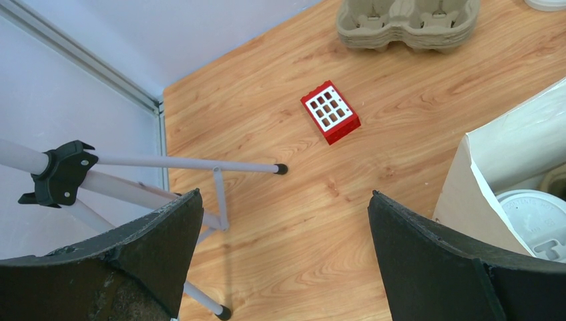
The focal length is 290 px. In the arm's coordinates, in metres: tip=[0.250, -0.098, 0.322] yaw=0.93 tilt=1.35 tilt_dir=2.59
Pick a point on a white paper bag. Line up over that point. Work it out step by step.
White paper bag: at (513, 148)
Where the gripper would land: (369, 263)
Offset right in the image ≈ 0.144 m
Offset up in the image ≈ 0.060 m
Image right, in the arm's axes = (cos(yaw), sin(yaw)) = (cos(0.93), sin(0.93)) = (0.598, 0.802)
Image up, in the arm's axes = (-sin(yaw), cos(yaw)) = (-0.802, 0.598)
Move = offset right × image right + offset up × image up = 0.144 × (0.598, 0.802) + 0.060 × (-0.802, 0.598) = (0.038, 0.151) m
Goal = tip + move = (0.250, -0.098) + (0.038, 0.151) = (0.288, 0.053) m
Distance to move = √(0.038² + 0.151²) = 0.156 m
Lined up before moving (within 0.02 m)? 0.156 ≥ 0.02, so no
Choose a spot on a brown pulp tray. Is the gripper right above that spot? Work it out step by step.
Brown pulp tray: at (392, 16)
Where the gripper would land: (369, 263)
Offset right in the image ≈ 0.089 m
Offset up in the image ≈ 0.364 m
Image right, in the arm's axes = (cos(yaw), sin(yaw)) = (cos(0.93), sin(0.93)) = (0.598, 0.802)
Image up, in the arm's axes = (-sin(yaw), cos(yaw)) = (-0.802, 0.598)
Move = offset right × image right + offset up × image up = 0.089 × (0.598, 0.802) + 0.364 × (-0.802, 0.598) = (-0.239, 0.289) m
Goal = tip + move = (0.250, -0.098) + (-0.239, 0.289) = (0.011, 0.191) m
Distance to move = √((-0.239)² + 0.289²) = 0.375 m
Lined up (within 0.02 m)? 0.375 ≥ 0.02, so no
